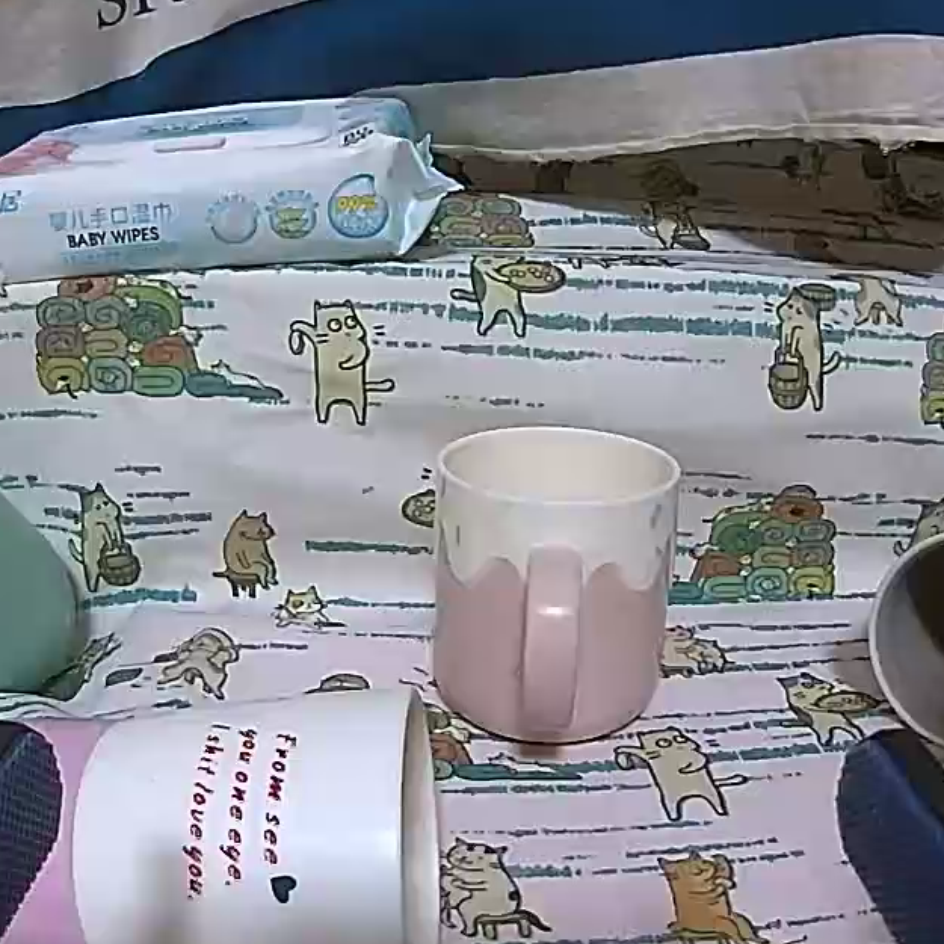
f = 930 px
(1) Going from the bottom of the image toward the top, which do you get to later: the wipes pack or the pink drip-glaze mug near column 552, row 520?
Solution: the wipes pack
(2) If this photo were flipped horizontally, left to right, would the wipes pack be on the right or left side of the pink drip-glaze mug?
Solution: right
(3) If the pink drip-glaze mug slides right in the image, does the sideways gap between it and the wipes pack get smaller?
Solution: no
